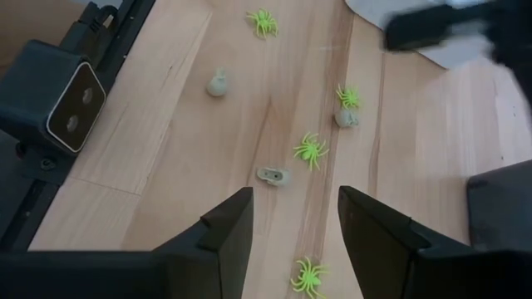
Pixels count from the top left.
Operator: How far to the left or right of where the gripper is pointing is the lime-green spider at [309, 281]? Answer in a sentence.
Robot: It's 20 millimetres to the right.
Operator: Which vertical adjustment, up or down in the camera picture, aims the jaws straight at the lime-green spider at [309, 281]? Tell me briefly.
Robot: Down, in the image.
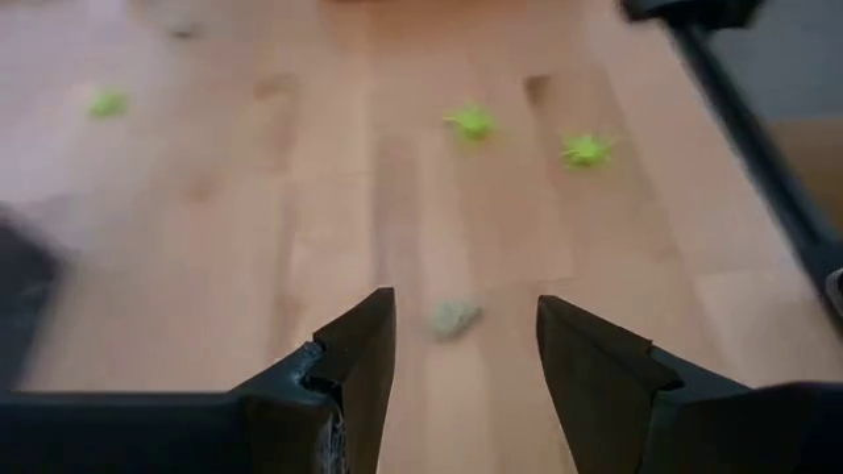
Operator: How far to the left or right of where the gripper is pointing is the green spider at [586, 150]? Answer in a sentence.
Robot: It's 72 millimetres to the right.
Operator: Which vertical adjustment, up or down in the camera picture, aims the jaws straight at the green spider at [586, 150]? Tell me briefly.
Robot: Up, in the image.
